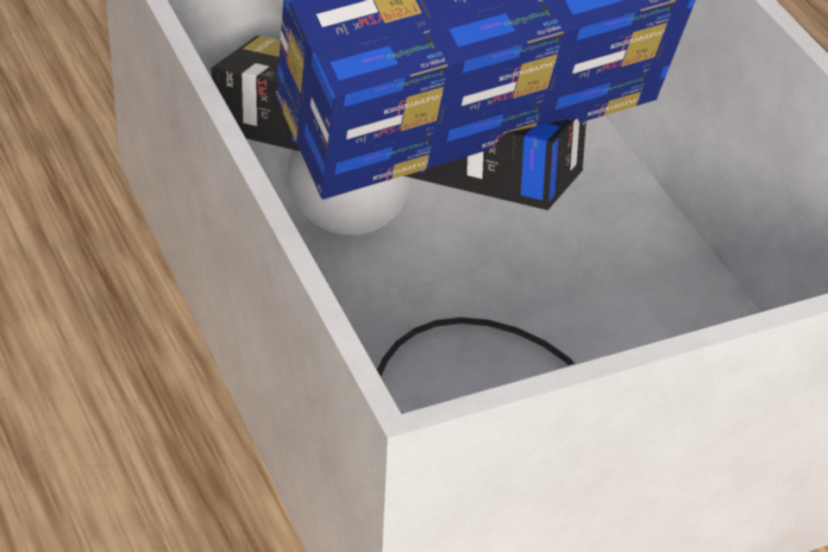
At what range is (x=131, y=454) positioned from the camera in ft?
3.040

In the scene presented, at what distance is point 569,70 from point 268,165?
0.854ft

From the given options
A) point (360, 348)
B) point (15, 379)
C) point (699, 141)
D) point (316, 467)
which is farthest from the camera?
point (699, 141)

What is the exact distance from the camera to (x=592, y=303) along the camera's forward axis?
1.017 metres

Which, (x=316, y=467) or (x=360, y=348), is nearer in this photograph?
(x=360, y=348)

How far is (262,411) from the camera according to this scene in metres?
0.901

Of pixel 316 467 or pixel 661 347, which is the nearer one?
pixel 661 347

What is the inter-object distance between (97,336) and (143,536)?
0.140 m

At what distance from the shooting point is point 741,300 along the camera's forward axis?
1.024 m

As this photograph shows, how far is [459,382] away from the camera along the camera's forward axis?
96.8cm

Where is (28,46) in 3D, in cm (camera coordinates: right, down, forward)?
(-24.5, -14.6, 117.5)

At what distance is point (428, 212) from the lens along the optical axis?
1.068m

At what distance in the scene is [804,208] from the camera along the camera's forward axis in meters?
0.949

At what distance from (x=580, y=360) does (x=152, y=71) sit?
10.64 inches

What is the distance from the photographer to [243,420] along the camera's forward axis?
3.104ft

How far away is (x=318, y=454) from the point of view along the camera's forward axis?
81.8 centimetres

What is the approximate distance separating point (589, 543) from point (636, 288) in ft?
0.796

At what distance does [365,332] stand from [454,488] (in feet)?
0.829

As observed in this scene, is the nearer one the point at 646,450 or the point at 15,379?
the point at 646,450

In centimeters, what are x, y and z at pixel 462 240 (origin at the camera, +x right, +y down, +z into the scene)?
(2.8, -2.0, 105.1)

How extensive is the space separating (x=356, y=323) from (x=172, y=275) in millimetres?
109

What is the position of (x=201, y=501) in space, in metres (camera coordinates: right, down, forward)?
(-0.104, 0.110, 0.906)

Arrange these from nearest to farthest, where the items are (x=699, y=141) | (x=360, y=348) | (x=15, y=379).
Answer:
(x=360, y=348), (x=15, y=379), (x=699, y=141)
